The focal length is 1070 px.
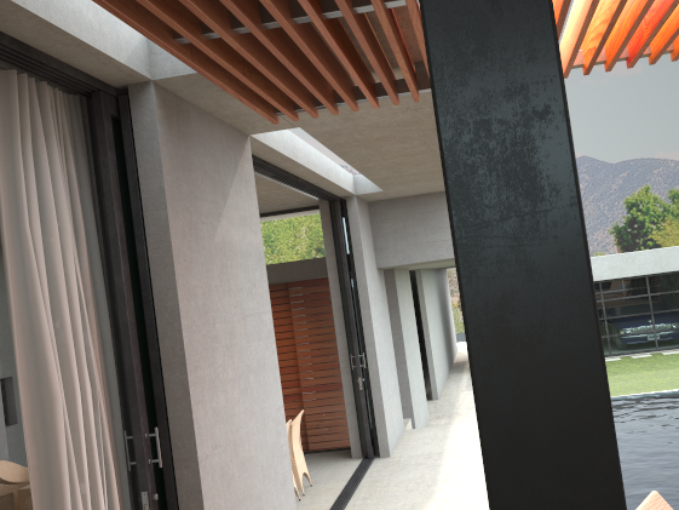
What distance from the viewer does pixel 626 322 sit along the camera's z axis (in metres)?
29.8

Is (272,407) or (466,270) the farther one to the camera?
(272,407)

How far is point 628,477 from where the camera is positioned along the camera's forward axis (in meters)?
10.4

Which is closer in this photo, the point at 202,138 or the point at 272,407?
the point at 202,138

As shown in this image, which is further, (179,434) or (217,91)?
(217,91)

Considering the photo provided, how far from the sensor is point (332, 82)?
194 inches

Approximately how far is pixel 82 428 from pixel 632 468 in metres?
7.43

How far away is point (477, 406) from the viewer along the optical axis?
3.33ft

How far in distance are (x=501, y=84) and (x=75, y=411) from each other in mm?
3996

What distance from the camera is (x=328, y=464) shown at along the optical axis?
13136 millimetres

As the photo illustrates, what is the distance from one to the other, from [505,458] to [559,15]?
3.43 meters

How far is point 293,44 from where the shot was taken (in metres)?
4.54

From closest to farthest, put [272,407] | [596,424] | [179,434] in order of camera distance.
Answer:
[596,424], [179,434], [272,407]

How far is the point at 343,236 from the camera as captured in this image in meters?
13.3

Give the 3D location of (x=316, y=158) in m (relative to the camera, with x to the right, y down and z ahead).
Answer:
(-0.23, -0.95, 10.44)

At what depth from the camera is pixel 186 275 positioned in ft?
17.7

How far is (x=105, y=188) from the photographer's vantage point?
200 inches

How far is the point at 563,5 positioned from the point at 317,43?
1027 mm

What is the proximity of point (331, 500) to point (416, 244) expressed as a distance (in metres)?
4.80

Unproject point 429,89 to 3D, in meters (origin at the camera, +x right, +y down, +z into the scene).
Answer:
(0.47, -0.88, 5.65)

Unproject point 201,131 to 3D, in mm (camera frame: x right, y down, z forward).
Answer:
(-791, -708, 6084)

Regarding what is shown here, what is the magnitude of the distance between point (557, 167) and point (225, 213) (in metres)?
5.47

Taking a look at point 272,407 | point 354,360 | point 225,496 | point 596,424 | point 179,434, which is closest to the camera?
point 596,424
